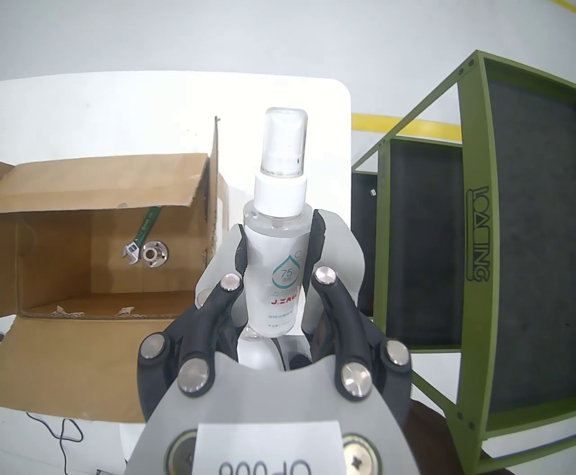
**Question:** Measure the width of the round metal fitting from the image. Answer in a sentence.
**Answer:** The round metal fitting is approximately 5.9 centimetres in width.

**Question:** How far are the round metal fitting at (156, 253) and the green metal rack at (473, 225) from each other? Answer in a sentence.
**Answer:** The 3D distance between the round metal fitting and the green metal rack comes to 60.2 centimetres.

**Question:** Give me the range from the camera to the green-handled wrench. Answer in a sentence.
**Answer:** Along the camera's viewing axis, the green-handled wrench is 45.9 centimetres out.

